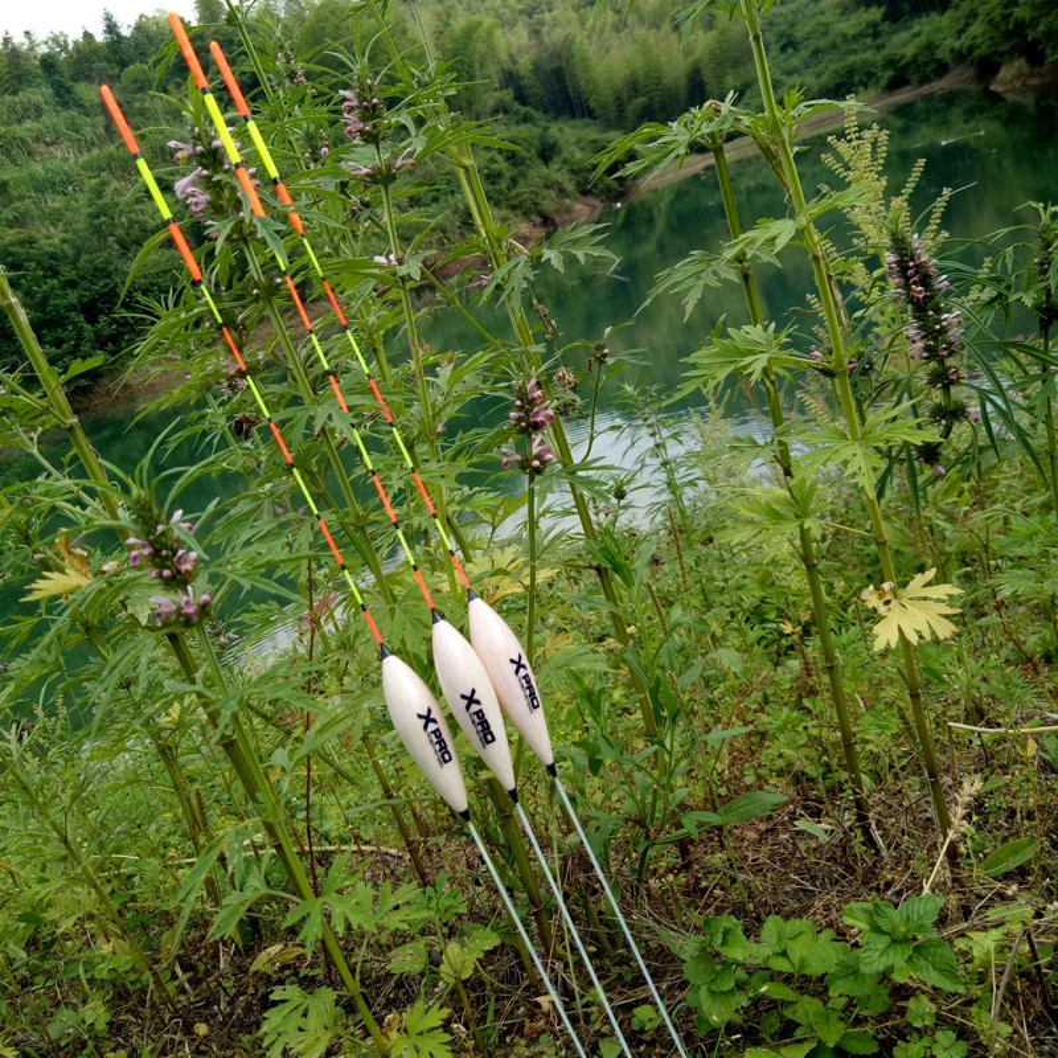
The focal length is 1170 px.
With the gripper opened to 40 mm, will the purple flower cluster seen at (930, 337) fit between the fingers? True or false?
=> false
Along whichever side is longest, how long is the purple flower cluster seen at (930, 337), in mm? Just the number.
=> 255
Camera-to-plant stalk seen at (806, 538) range, in mm? Just the number.
=> 1067
